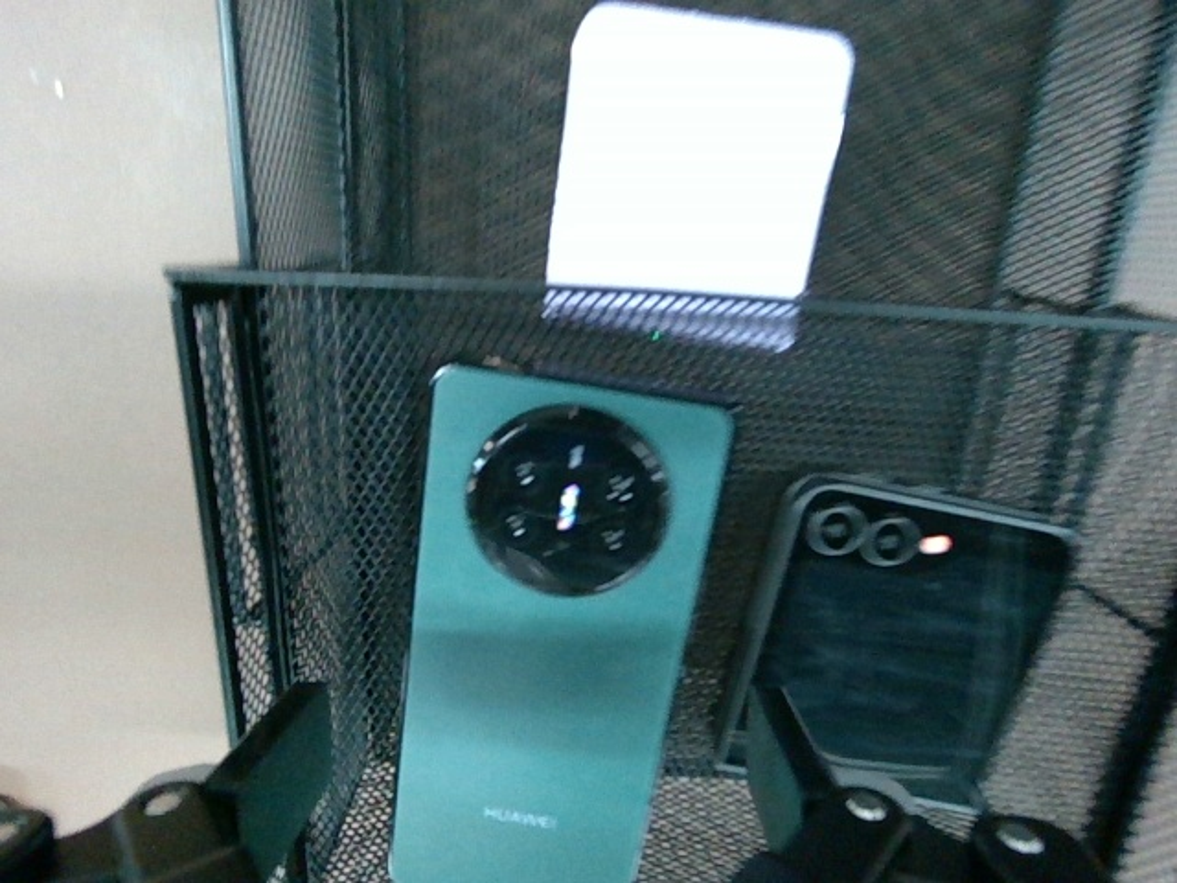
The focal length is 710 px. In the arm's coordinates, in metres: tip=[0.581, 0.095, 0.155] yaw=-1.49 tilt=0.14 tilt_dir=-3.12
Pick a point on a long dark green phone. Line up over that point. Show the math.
Long dark green phone: pixel (561, 628)
Where the gripper would land: (549, 666)
Gap right in the picture ≈ 0.003 m
Gap up in the picture ≈ 0.011 m
Picture right, in the arm's axes = (cos(yaw), sin(yaw)) = (cos(-1.49), sin(-1.49)) = (0.081, -0.997)
Picture up, in the arm's axes = (-sin(yaw), cos(yaw)) = (0.997, 0.081)
Move = gap right * picture right + gap up * picture up = 0.003 * (0.081, -0.997) + 0.011 * (0.997, 0.081) = (0.011, -0.002) m
Target = tip + move = (0.581, 0.095) + (0.011, -0.002) = (0.592, 0.093) m
Distance to move = sqrt(0.011^2 + (-0.002)^2) = 0.011 m
Already lined up (within 0.02 m)? 0.011 < 0.02, so yes
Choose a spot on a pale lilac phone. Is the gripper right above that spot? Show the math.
Pale lilac phone: pixel (699, 155)
Where the gripper would land: (549, 666)
Gap right in the picture ≈ 0.042 m
Gap up in the picture ≈ 0.127 m
Picture right, in the arm's axes = (cos(yaw), sin(yaw)) = (cos(-1.49), sin(-1.49)) = (0.081, -0.997)
Picture up, in the arm's axes = (-sin(yaw), cos(yaw)) = (0.997, 0.081)
Move = gap right * picture right + gap up * picture up = 0.042 * (0.081, -0.997) + 0.127 * (0.997, 0.081) = (0.130, -0.032) m
Target = tip + move = (0.581, 0.095) + (0.130, -0.032) = (0.711, 0.063) m
Distance to move = sqrt(0.130^2 + (-0.032)^2) = 0.134 m
Lined up (within 0.02 m)? 0.134 >= 0.02, so no
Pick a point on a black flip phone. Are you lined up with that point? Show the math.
Black flip phone: pixel (911, 635)
Where the gripper would land: (549, 666)
Gap right in the picture ≈ 0.089 m
Gap up in the picture ≈ 0.009 m
Picture right, in the arm's axes = (cos(yaw), sin(yaw)) = (cos(-1.49), sin(-1.49)) = (0.081, -0.997)
Picture up, in the arm's axes = (-sin(yaw), cos(yaw)) = (0.997, 0.081)
Move = gap right * picture right + gap up * picture up = 0.089 * (0.081, -0.997) + 0.009 * (0.997, 0.081) = (0.016, -0.088) m
Target = tip + move = (0.581, 0.095) + (0.016, -0.088) = (0.597, 0.007) m
Distance to move = sqrt(0.016^2 + (-0.088)^2) = 0.089 m
Lined up (within 0.02 m)? 0.089 >= 0.02, so no
